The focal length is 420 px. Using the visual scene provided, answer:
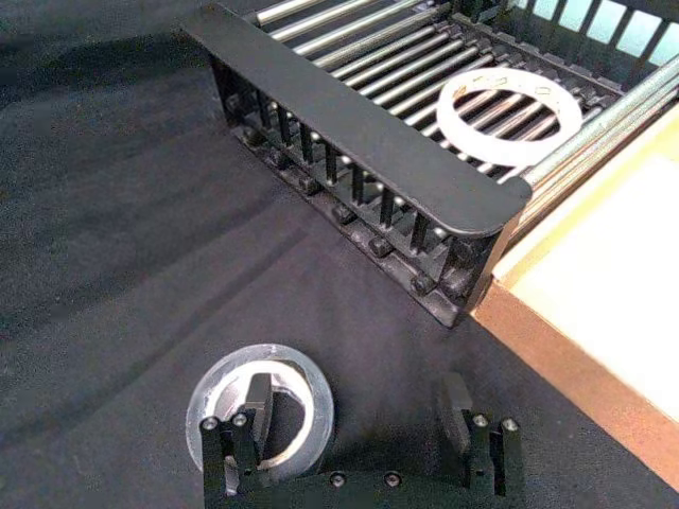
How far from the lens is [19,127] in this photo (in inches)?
12.65

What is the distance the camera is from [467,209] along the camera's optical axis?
143 millimetres

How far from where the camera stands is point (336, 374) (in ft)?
0.658

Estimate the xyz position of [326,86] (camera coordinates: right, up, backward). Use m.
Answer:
(-0.007, 0.080, -0.190)

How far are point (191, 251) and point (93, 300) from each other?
58 millimetres

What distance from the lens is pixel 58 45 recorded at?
39.6 cm

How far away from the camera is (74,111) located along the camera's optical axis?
0.332 m

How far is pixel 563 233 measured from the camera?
0.232 metres

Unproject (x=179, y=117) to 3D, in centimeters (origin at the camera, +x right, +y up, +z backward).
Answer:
(-12.6, 11.2, -32.4)

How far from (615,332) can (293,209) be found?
0.190 meters

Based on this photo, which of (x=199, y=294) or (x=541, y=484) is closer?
(x=541, y=484)

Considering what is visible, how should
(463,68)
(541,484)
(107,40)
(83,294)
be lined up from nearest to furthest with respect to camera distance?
(541,484) < (83,294) < (463,68) < (107,40)

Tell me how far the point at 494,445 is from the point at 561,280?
113 millimetres

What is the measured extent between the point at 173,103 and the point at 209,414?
261mm

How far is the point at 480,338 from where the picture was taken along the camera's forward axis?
0.209 metres

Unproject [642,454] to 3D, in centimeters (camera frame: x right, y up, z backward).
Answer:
(12.5, -8.0, -17.2)

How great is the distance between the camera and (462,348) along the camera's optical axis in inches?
8.12

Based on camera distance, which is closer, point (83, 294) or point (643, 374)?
point (643, 374)

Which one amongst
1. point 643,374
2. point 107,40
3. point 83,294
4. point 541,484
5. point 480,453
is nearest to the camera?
point 480,453

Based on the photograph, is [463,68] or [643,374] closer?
[643,374]

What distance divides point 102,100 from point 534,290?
1.165 feet

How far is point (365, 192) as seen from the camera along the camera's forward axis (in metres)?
0.263

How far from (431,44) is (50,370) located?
1.171ft
